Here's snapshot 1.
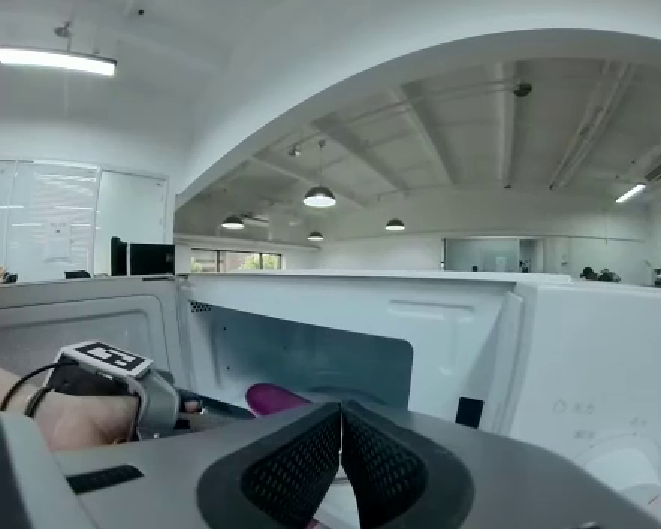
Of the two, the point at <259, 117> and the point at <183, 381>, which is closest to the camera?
the point at <183, 381>

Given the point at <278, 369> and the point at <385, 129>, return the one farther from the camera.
the point at <385, 129>

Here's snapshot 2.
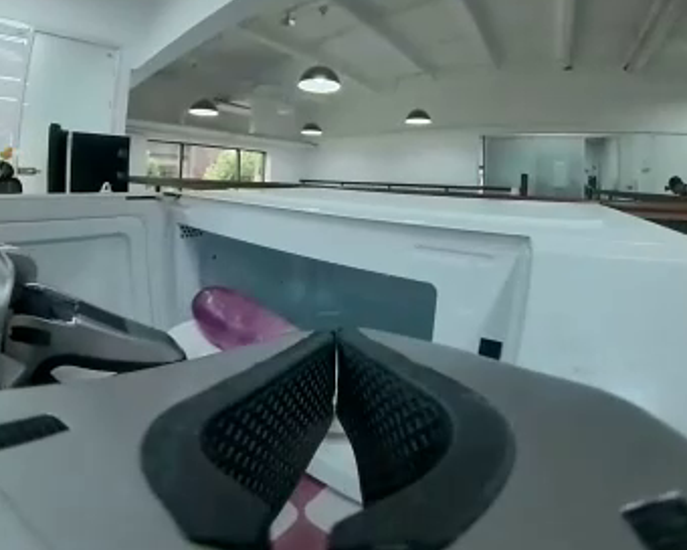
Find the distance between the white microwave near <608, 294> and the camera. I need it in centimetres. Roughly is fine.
10 centimeters

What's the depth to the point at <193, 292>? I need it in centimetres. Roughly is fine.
35 centimeters

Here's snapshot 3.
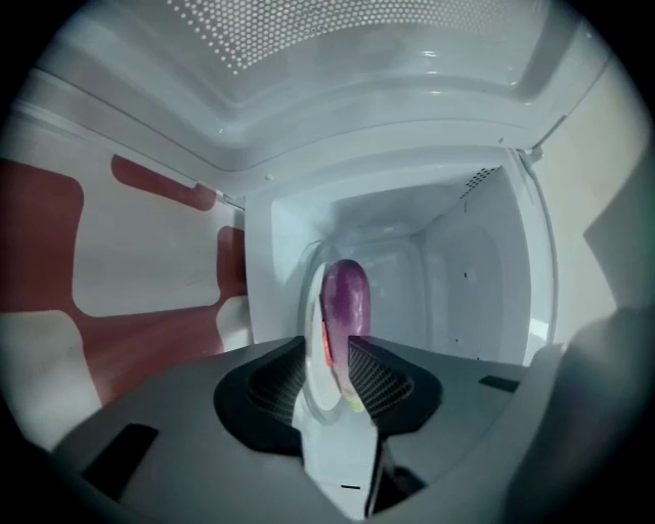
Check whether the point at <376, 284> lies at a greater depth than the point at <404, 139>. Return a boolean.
true

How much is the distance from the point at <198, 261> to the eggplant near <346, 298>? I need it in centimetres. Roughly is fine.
12 centimeters

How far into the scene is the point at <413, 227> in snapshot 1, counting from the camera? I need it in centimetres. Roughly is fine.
607 centimeters

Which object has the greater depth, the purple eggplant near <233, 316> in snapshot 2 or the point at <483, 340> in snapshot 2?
the purple eggplant near <233, 316> in snapshot 2

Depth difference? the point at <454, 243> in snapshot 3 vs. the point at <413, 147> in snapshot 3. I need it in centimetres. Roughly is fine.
10 centimeters

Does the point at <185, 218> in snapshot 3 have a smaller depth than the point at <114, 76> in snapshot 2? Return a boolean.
true

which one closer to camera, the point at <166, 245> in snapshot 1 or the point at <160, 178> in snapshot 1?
the point at <166, 245> in snapshot 1

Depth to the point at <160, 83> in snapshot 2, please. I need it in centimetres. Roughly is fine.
411 centimeters

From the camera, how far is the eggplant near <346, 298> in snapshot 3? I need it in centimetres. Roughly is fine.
13 centimeters

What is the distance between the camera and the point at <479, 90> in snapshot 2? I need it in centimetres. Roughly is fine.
465 centimeters

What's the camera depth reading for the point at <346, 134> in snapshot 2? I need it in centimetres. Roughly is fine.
558 centimeters

